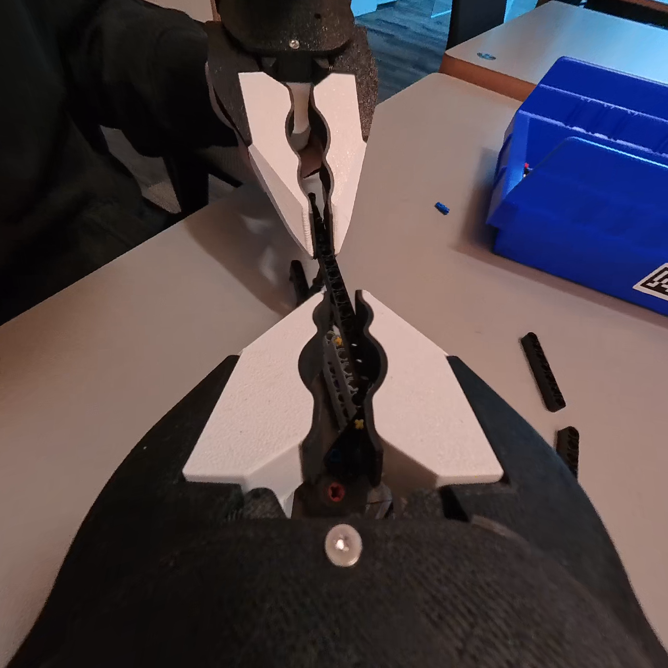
Could you work out the distance between the surface at [632, 289] and the surface at [639, 112] in centimetres? Reply in plain English.

Looks like 20.6 centimetres.

I want to know how far the surface at [493, 138] is from the camera. Use centimetres. Reply in plain English.

That's 41.5 centimetres.

How far is the surface at [58, 409] from me, looking through this camera in centimetres? Reply in plain English.

Looks like 16.8 centimetres.

Estimate depth: the surface at [639, 112]. Use centimetres. Reply in plain English.

30.5 centimetres.

depth from camera for the surface at [108, 224]
Use centimetres. Reply in plain English.

Maybe 26.1 centimetres.

I'd like the distance from the camera to the surface at [501, 276]. Use centimetres. Reply in plain English.

26.2 centimetres from the camera.

Can you tell how far the surface at [632, 289] is from the camera in centimetres? Reply in plain English.

Looks like 25.1 centimetres.

